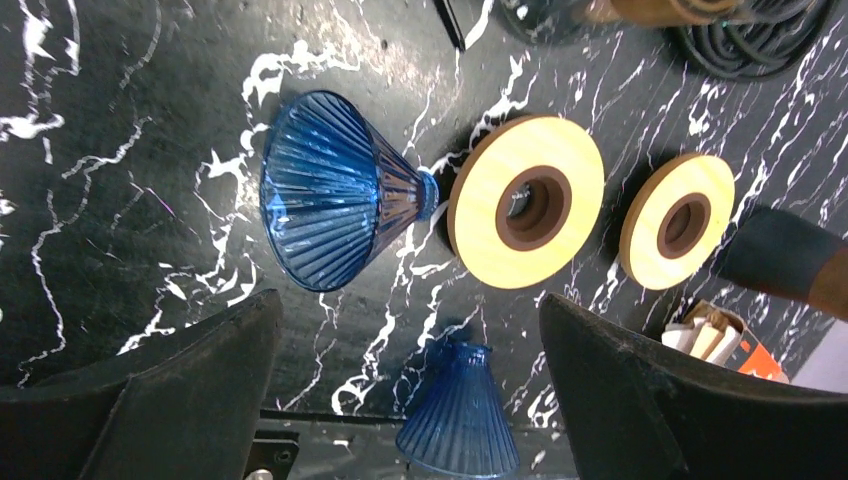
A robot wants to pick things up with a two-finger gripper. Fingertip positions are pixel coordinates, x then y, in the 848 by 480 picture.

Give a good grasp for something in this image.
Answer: [[433, 277], [525, 192]]

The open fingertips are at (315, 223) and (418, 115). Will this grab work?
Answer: Yes

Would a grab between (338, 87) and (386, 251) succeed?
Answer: Yes

